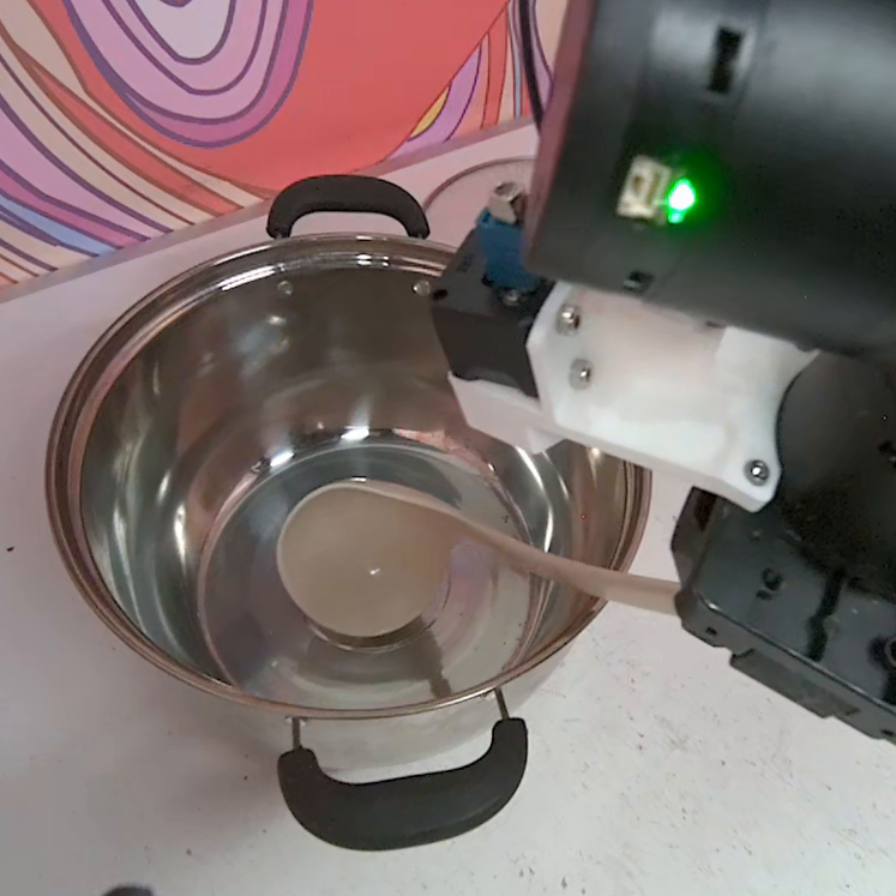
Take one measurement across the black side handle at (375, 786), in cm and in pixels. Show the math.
True size ≈ 8.0 cm
Opposite edges: (282, 792), (521, 778)
Apparent size = √((521 − 282)² + (792 − 778)²) = 239 px
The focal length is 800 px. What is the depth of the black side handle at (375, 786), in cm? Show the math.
Distance = focal length × true size ÷ apparent size = 800 × 8.0 ÷ 239 = 26.8 cm
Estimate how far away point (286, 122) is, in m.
0.638
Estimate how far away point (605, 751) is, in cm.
41.6
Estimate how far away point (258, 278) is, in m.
0.406
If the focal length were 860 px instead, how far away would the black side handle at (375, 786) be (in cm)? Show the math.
Distance = focal length × true size ÷ apparent size = 860 × 8.0 ÷ 239 = 28.8 cm
